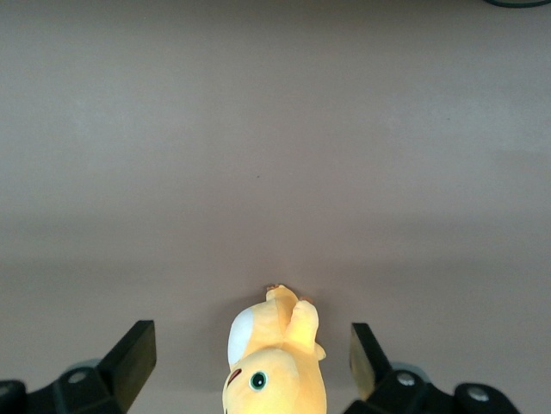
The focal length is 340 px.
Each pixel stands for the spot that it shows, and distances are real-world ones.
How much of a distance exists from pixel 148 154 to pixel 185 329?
0.284 m

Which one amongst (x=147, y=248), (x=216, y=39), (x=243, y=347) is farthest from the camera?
(x=147, y=248)

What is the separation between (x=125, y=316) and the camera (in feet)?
1.861

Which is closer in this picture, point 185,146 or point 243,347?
point 243,347

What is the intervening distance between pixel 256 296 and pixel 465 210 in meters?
0.350

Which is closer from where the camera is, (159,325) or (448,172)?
(448,172)

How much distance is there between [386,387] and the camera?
98mm

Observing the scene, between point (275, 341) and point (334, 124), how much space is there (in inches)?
12.53

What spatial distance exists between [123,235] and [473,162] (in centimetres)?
55.2

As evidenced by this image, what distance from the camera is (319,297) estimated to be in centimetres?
54.4

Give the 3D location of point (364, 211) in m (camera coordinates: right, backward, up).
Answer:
(0.130, -0.528, -0.011)

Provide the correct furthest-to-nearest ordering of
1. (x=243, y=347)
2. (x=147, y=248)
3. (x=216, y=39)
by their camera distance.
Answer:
1. (x=147, y=248)
2. (x=216, y=39)
3. (x=243, y=347)

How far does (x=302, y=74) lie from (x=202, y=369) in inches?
19.45

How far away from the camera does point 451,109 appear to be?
51.0cm

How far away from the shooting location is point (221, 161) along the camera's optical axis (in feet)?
1.712

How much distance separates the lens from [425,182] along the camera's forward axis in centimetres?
52.2

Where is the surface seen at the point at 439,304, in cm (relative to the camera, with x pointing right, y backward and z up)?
(25.3, -54.7, -15.8)

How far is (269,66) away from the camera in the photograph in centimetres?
50.5

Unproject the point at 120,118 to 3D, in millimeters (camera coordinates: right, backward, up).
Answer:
(-243, -519, 130)

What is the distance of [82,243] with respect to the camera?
21.47 inches

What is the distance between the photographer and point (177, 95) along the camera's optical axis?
51.2 centimetres

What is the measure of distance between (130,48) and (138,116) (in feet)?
0.319

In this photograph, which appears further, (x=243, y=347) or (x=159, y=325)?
(x=159, y=325)
